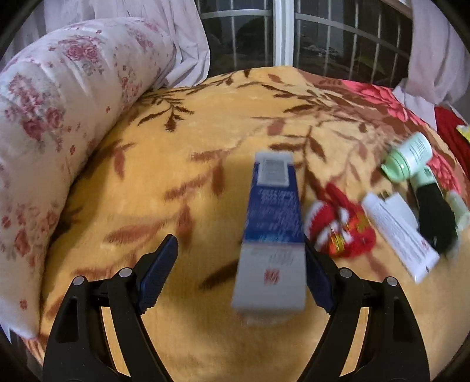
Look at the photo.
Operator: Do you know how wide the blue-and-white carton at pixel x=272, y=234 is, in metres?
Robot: 0.03 m
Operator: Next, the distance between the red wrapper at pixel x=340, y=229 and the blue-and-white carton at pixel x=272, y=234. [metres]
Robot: 0.06 m
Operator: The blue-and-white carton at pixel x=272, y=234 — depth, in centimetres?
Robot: 9 cm
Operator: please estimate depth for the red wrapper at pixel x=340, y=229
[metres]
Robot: 0.11 m
